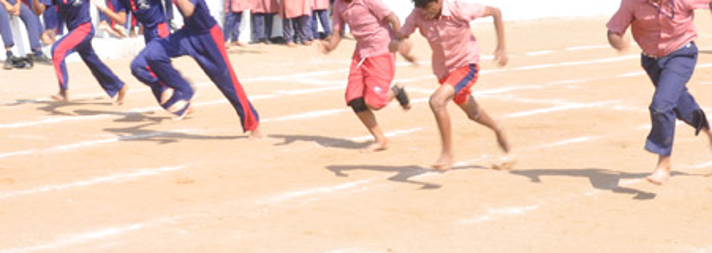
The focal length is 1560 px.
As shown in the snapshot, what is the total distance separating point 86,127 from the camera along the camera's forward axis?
1215 centimetres

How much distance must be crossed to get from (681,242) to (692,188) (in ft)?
5.31

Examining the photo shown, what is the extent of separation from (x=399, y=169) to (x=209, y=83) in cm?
563

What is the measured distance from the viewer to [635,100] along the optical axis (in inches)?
547

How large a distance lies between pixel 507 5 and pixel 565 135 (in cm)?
1307

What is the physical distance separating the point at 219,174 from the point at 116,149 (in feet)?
4.52

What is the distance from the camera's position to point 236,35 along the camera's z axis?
2044 cm

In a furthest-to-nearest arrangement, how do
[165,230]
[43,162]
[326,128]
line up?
[326,128] > [43,162] > [165,230]

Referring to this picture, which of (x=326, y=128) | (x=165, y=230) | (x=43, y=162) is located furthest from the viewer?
(x=326, y=128)

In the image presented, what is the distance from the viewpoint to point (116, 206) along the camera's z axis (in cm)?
872

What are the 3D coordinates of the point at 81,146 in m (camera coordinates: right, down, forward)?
(-1.96, 0.14, 11.09)

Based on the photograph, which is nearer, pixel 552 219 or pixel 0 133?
pixel 552 219

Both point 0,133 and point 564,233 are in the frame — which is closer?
point 564,233

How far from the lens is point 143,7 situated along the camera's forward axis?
1236 cm

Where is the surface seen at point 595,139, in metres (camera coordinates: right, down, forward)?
(1.74, 0.10, 11.50)

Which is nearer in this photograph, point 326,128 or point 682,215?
point 682,215

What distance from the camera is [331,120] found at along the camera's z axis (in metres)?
12.6

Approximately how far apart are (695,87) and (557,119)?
9.25 ft

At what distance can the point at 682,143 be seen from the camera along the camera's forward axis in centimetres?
1132

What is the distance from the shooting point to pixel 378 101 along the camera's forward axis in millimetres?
10651

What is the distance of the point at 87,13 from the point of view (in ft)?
42.5

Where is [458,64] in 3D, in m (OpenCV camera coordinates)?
(0.65, -0.40, 9.97)

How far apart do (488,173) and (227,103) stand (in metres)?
4.16
